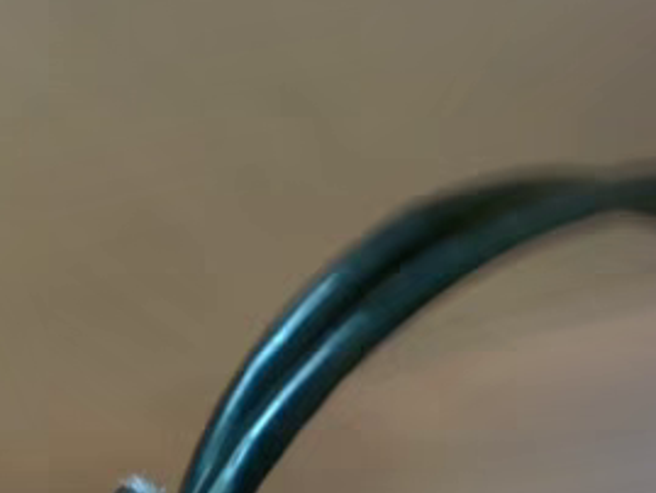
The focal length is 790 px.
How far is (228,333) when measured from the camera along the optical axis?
0.731 metres

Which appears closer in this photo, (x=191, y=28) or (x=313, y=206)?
(x=191, y=28)

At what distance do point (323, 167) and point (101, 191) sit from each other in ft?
0.566

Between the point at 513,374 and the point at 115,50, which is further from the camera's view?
the point at 513,374

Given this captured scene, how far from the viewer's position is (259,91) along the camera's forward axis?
1.691ft

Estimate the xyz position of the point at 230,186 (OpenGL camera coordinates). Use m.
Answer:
(-0.074, 0.045, -0.585)

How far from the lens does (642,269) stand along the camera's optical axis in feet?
2.090

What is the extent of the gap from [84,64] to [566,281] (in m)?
0.401

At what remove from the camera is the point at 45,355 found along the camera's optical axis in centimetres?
78.4

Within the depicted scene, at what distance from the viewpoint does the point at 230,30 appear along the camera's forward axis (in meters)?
0.480

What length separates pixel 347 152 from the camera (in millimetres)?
556

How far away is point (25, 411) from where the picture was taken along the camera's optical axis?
2.896 ft

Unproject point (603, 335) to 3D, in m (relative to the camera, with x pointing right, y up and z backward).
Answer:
(0.208, -0.068, -0.652)

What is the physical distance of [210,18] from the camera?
1.550ft

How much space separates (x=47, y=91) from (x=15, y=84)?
0.022 m

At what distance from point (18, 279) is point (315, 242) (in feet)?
0.909

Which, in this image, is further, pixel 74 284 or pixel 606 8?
pixel 74 284

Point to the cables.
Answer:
(401, 303)
